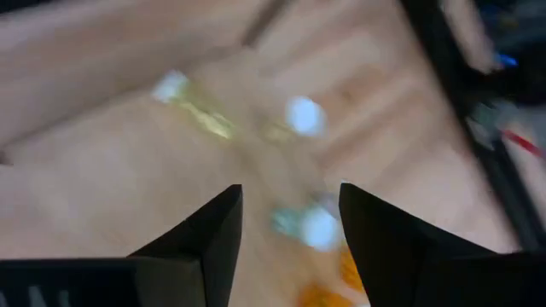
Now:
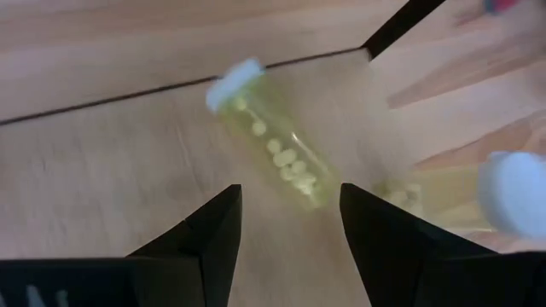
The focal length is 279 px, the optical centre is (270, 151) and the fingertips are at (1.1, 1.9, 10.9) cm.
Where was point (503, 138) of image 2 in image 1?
[356, 81]
